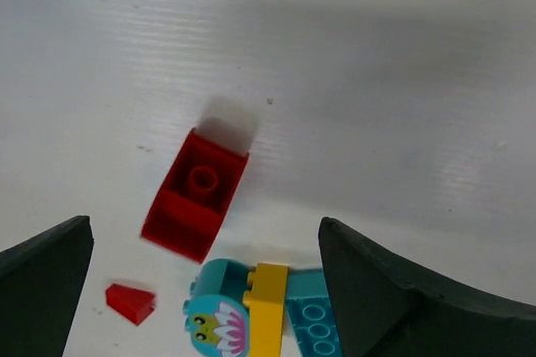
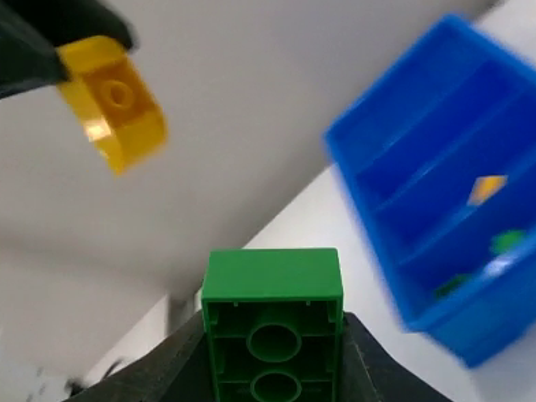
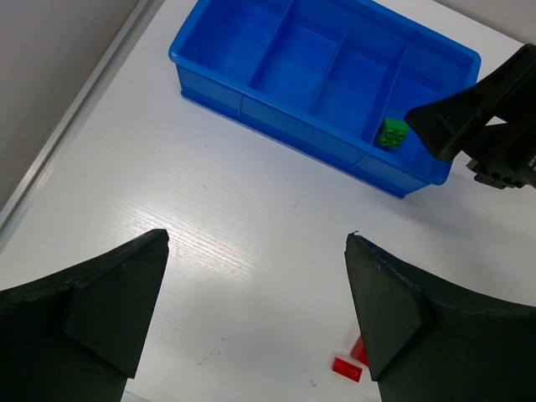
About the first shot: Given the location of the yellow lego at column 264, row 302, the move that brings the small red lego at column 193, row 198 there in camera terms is 3.8 cm right, 6.1 cm down and 4.6 cm forward.
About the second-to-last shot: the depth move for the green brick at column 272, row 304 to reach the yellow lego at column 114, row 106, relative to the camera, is farther
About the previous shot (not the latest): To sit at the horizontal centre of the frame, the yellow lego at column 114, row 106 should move right.
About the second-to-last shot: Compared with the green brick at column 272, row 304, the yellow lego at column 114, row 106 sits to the left in the photo.
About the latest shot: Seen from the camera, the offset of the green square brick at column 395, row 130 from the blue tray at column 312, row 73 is 10.5 cm right, 9.0 cm down and 3.9 cm back.
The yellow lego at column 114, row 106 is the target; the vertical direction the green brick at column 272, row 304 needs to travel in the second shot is up.
